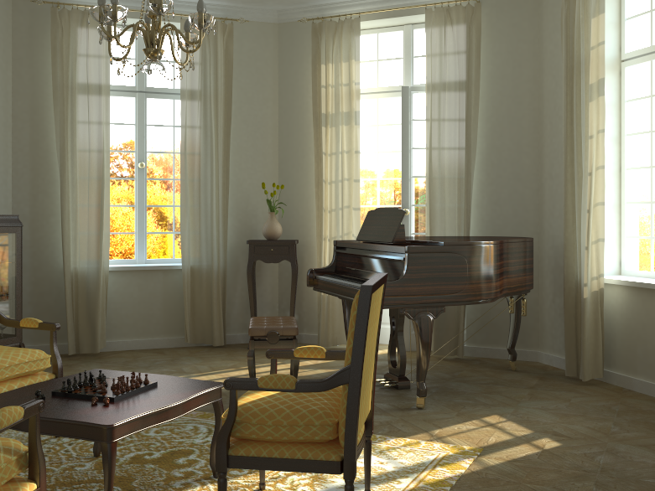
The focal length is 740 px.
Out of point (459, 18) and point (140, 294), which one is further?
point (140, 294)

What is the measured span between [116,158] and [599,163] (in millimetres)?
4835

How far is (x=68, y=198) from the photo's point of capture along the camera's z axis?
726 centimetres

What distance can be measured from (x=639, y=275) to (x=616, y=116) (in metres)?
1.37

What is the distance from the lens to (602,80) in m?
5.86

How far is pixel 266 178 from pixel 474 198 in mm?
2292

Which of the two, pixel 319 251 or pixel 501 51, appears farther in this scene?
pixel 319 251

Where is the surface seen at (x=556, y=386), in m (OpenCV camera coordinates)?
(1.83, 1.13, 5.99)

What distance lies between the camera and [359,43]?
295 inches

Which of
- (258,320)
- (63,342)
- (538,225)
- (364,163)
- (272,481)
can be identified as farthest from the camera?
(364,163)

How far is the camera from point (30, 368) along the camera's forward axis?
4.38 metres

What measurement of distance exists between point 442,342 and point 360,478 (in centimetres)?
343

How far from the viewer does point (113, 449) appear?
3.15 m

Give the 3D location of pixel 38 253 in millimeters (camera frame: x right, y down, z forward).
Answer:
(-2845, 76, 7351)

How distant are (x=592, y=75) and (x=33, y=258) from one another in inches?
213

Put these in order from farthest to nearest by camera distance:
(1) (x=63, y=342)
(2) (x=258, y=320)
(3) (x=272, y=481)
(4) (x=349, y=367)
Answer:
1. (1) (x=63, y=342)
2. (2) (x=258, y=320)
3. (3) (x=272, y=481)
4. (4) (x=349, y=367)

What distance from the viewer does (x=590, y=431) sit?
15.5 feet

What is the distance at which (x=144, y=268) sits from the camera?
7654mm

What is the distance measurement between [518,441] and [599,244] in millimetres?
2102

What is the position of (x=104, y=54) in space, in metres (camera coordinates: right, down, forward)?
(-2.21, -1.90, 7.32)

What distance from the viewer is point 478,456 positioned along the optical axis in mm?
4257

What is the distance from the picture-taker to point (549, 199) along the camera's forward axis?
681cm
